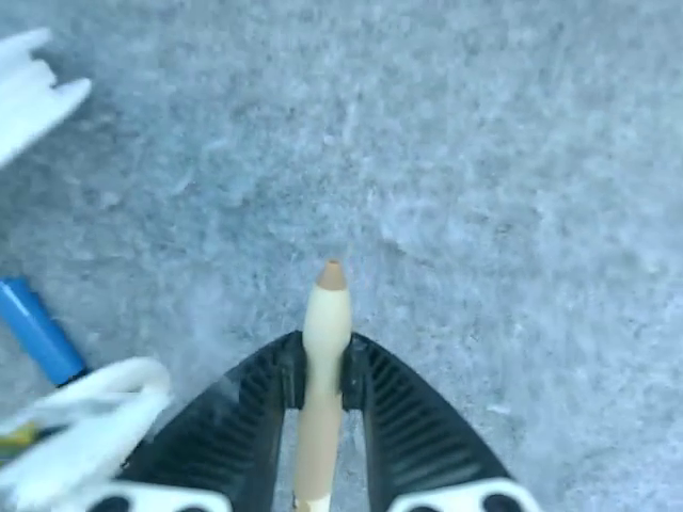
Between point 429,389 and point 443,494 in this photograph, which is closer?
point 443,494

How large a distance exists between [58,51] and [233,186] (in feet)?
0.213

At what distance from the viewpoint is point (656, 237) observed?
0.145 m

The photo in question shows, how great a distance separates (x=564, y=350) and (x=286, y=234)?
0.321 feet

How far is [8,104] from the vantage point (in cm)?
12.8

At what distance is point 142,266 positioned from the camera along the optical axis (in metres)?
0.160

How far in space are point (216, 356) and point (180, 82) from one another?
0.297ft

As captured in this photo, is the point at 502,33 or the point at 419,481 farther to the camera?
the point at 502,33

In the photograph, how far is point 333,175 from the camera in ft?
0.485

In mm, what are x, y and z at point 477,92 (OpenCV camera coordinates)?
(35, -47, 138)

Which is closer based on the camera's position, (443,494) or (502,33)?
(443,494)

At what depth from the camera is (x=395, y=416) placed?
0.096 m

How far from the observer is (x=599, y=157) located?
0.140 metres

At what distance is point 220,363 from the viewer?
0.169 meters

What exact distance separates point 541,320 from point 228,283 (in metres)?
0.103

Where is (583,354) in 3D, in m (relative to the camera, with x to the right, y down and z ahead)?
(0.074, 0.032, 0.158)

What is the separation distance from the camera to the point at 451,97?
139mm
